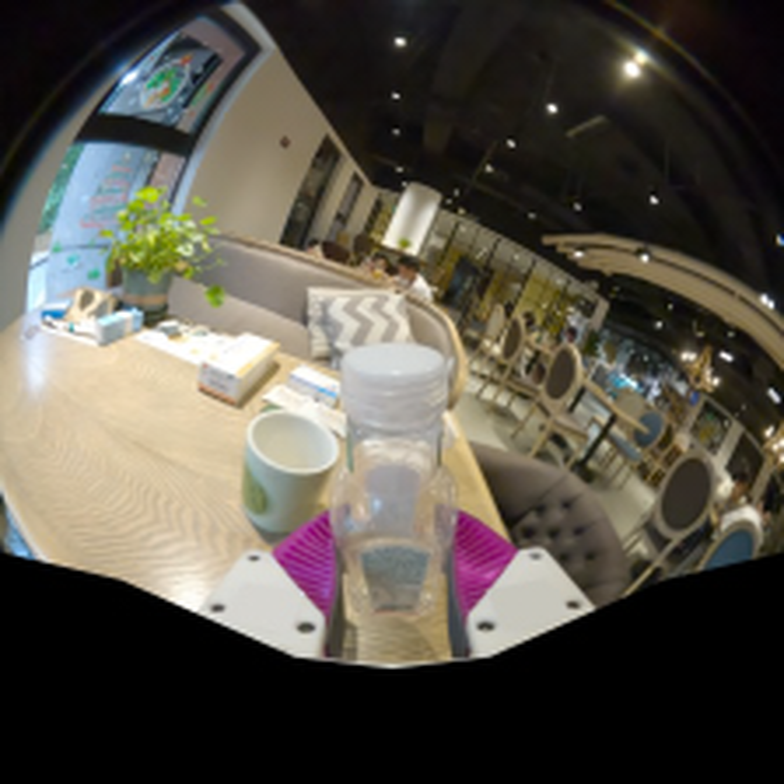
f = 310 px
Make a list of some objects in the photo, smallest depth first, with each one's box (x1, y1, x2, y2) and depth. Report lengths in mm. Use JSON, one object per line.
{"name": "white mug", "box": [242, 410, 340, 532], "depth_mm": 303}
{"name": "tissue box", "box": [200, 332, 280, 406], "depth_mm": 392}
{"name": "tissue box", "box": [287, 364, 340, 406], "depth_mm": 517}
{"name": "gray tufted armchair", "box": [472, 444, 630, 606], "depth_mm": 754}
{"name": "gray chevron pillow", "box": [326, 294, 413, 368], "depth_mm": 1297}
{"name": "beige sofa", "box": [168, 234, 466, 406], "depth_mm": 1383}
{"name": "round back chair", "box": [542, 343, 584, 413], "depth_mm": 2094}
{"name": "round back chair", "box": [500, 315, 525, 364], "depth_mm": 2801}
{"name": "round back chair", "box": [616, 388, 648, 420], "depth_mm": 2950}
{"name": "round back chair", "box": [483, 304, 508, 343], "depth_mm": 3817}
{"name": "green potted plant", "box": [581, 329, 602, 368], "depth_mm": 5579}

